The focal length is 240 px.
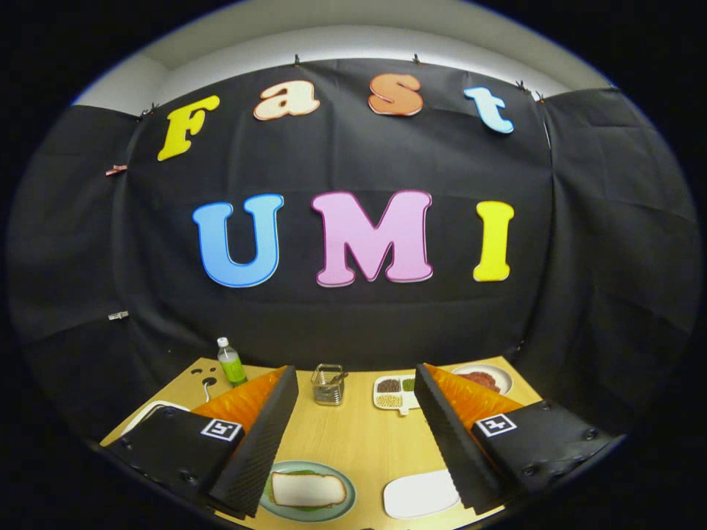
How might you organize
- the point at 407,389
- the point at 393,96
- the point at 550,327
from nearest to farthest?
the point at 407,389 → the point at 393,96 → the point at 550,327

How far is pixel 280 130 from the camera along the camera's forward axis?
25.91 inches

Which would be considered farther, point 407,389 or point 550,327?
point 550,327

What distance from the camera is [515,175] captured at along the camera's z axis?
2.272ft

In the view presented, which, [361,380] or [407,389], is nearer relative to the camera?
[407,389]

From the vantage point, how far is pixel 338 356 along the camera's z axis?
0.766 m

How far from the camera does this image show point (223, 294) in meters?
0.750

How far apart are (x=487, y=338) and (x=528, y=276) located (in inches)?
12.44

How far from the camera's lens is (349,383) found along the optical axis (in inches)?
26.12

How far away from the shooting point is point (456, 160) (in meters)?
0.683

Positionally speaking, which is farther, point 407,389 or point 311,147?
point 311,147

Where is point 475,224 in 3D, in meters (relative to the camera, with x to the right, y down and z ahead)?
(0.399, -0.158, 0.714)

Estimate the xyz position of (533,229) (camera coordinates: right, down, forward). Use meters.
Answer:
(0.679, -0.165, 0.722)

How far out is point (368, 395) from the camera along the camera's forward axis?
23.44 inches

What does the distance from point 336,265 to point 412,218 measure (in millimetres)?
279

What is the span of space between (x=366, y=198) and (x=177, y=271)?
75.0cm

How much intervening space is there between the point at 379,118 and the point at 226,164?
1.770ft

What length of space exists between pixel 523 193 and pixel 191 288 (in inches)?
51.30

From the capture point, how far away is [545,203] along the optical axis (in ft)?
2.325

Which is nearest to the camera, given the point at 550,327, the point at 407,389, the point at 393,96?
the point at 407,389

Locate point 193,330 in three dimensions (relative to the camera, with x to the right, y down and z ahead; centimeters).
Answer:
(-64.6, 29.1, 78.2)

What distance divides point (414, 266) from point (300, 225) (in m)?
0.374

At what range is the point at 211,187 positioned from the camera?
68.6 cm
